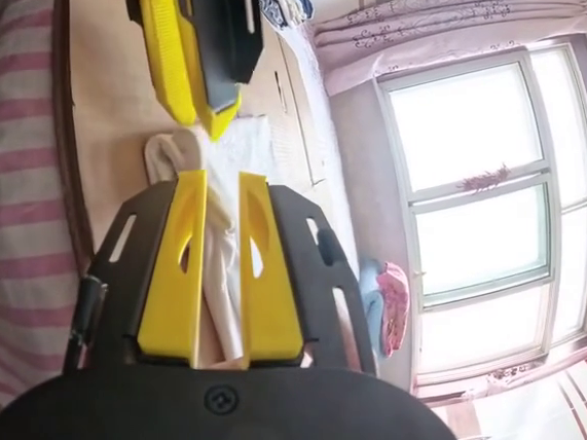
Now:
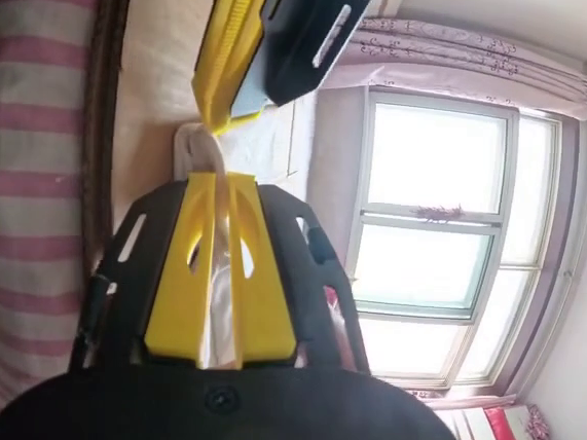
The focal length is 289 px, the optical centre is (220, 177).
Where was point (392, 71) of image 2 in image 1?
[392, 56]
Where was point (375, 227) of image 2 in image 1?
[428, 214]
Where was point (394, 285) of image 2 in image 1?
[464, 267]
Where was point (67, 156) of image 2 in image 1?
[51, 184]
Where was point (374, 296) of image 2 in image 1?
[448, 285]
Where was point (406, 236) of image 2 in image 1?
[461, 214]
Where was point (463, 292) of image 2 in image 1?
[535, 250]
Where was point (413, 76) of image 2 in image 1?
[414, 53]
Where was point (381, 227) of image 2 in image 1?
[434, 212]
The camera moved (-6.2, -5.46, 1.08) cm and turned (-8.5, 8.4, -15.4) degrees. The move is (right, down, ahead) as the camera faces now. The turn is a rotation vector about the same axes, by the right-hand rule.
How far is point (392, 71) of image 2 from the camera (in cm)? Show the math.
Same point in image 1: (392, 56)
Lens distortion: too large to triangulate
Depth by eye ≈ 222.9 cm
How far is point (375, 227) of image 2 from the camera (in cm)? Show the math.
Same point in image 1: (428, 214)
Lens distortion: too large to triangulate
Depth by eye ≈ 284.2 cm
